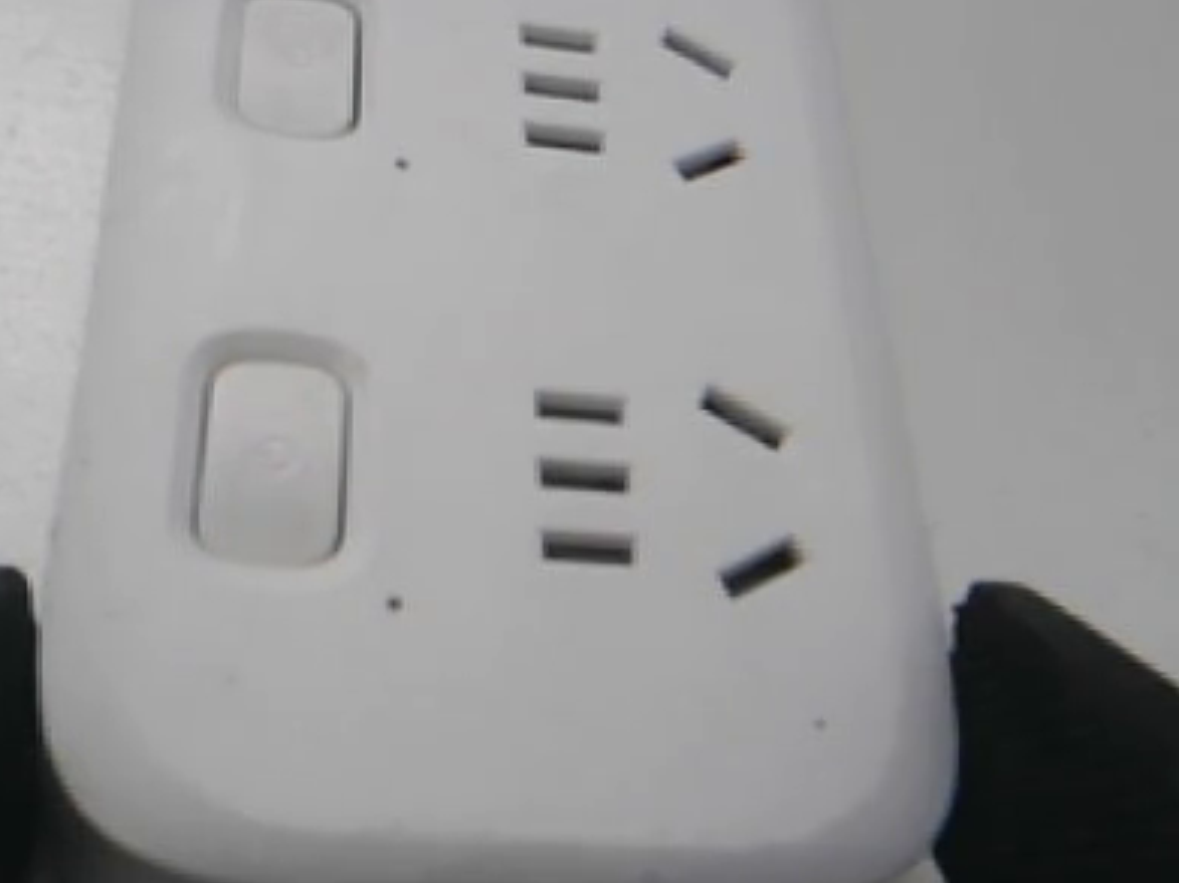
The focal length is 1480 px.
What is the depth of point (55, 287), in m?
0.14
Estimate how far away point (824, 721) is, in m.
0.10
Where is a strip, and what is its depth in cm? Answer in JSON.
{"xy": [486, 733], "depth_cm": 9.1}
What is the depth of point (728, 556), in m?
0.10
